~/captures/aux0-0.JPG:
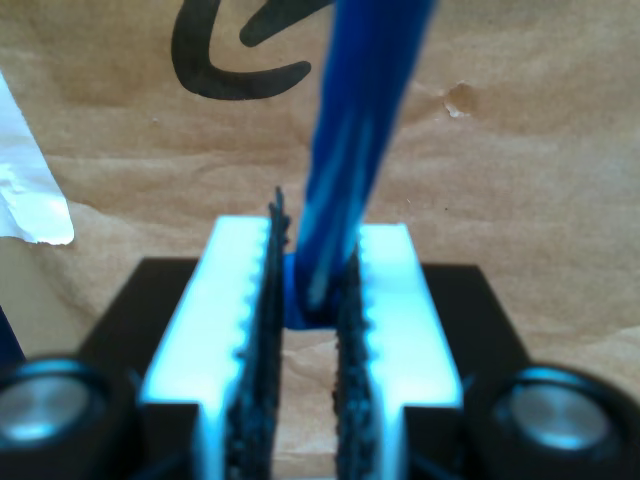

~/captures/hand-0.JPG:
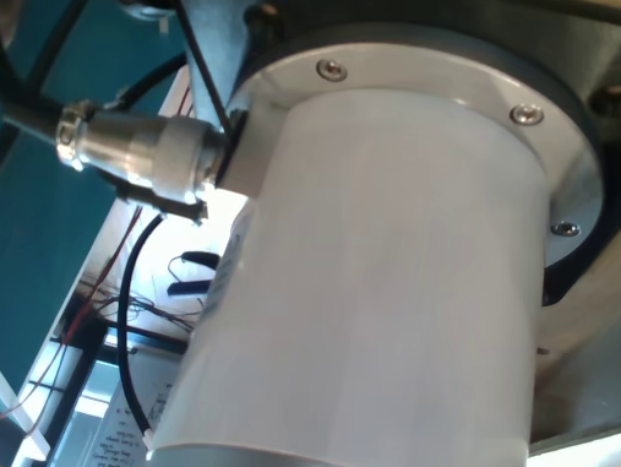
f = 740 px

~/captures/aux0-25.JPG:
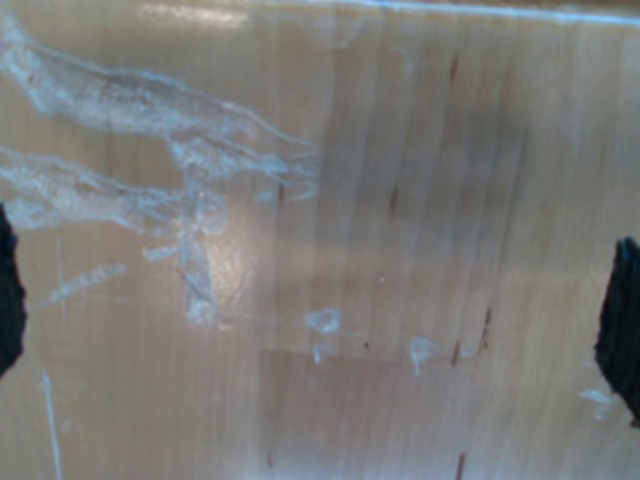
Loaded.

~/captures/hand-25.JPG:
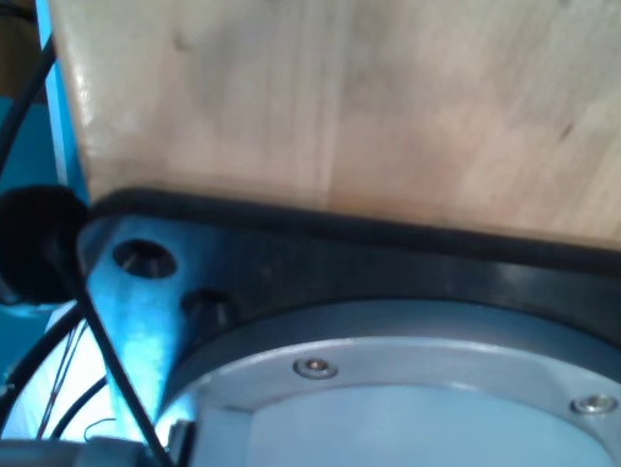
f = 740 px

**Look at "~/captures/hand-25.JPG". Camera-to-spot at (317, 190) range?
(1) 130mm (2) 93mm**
1

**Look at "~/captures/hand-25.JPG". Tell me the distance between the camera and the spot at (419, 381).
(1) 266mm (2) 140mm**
2

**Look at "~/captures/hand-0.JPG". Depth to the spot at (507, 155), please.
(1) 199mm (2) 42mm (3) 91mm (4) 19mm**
1

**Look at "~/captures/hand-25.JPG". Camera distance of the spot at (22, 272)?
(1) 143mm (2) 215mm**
1

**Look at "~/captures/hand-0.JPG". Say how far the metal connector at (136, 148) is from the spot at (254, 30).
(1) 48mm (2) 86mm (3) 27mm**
1

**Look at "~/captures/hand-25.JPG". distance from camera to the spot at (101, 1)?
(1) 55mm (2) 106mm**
2

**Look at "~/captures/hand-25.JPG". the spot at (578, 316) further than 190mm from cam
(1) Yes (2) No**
2

